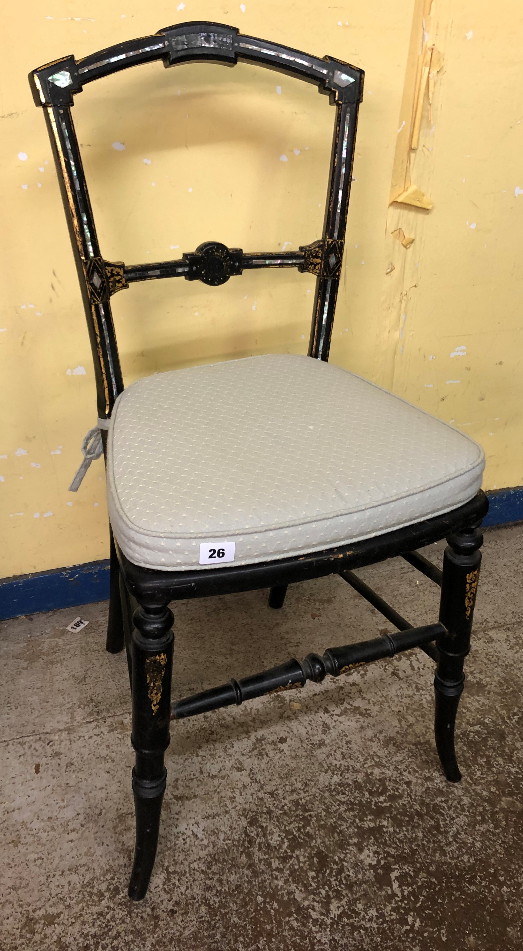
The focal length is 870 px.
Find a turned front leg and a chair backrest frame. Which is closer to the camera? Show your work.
Turned front leg: pixel (148, 732), depth ≈ 94.0 cm
Chair backrest frame: pixel (205, 255), depth ≈ 111.0 cm
Compare the depths: 94.0 < 111.0
Answer: turned front leg
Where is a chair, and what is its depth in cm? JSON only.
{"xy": [262, 449], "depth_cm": 94.7}
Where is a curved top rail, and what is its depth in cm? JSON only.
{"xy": [194, 49], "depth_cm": 101.4}
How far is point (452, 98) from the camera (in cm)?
132.2
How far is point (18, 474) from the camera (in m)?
1.390
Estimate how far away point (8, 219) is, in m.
1.193
